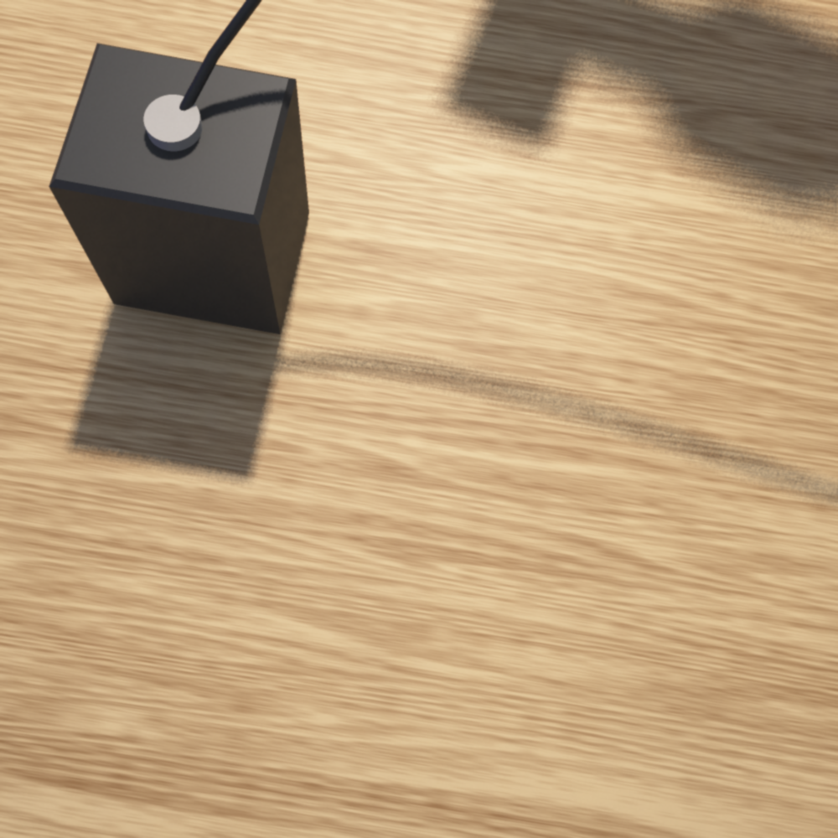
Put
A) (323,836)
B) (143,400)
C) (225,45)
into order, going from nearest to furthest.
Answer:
(225,45)
(323,836)
(143,400)

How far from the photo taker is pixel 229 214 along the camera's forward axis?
0.312 meters

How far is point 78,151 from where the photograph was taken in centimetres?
31.5

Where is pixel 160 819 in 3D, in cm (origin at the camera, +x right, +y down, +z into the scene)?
(-8.7, 13.4, 33.9)

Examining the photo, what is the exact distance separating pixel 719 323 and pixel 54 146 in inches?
11.08

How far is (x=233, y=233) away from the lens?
321 millimetres

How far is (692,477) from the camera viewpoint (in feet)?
1.270

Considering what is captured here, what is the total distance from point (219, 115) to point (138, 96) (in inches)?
1.05

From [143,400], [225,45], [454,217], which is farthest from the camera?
[454,217]

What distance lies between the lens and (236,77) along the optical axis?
1.073ft

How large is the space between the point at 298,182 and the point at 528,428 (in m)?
0.126

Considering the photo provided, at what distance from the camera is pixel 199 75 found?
0.312 metres

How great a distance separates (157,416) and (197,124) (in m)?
0.117

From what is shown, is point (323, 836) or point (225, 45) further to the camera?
point (323, 836)

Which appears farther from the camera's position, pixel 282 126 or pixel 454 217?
pixel 454 217

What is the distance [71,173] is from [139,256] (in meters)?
0.043

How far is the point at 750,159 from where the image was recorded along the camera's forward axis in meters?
0.434

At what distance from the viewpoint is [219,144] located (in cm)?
31.9

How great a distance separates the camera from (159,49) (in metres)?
0.435

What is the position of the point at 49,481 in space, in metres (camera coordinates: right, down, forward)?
(-0.136, 0.023, 0.374)

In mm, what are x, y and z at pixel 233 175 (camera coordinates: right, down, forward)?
(-58, -76, 316)

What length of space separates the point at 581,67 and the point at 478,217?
0.089 m

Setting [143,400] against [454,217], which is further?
[454,217]
